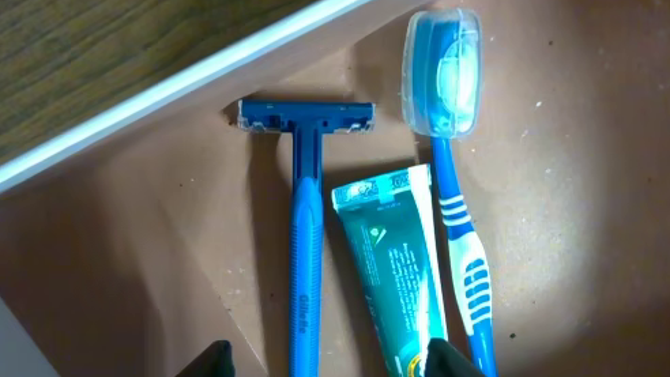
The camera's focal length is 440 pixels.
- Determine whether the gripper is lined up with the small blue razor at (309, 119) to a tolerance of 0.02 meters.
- No.
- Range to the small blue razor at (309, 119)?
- 0.137 meters.
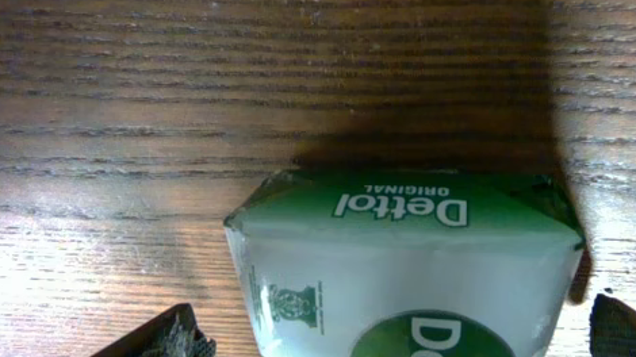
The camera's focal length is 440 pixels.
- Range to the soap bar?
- 0.063 meters.
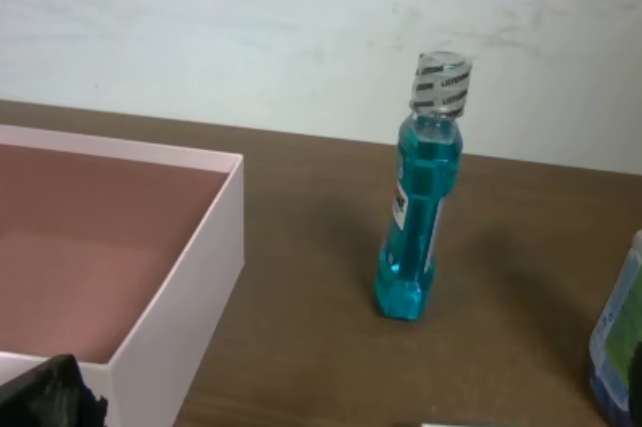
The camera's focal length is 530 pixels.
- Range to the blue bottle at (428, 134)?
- 0.300 meters.
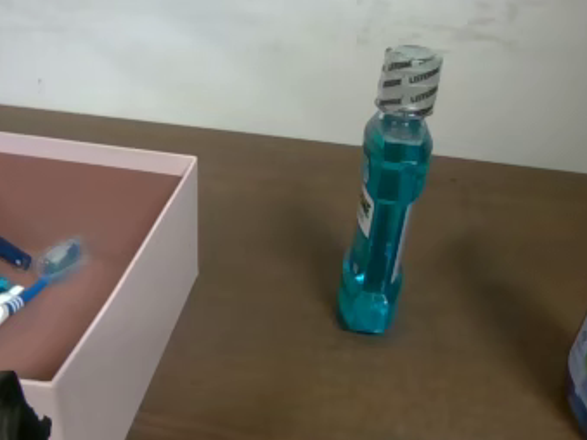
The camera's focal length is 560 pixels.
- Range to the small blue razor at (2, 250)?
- 0.390 meters.
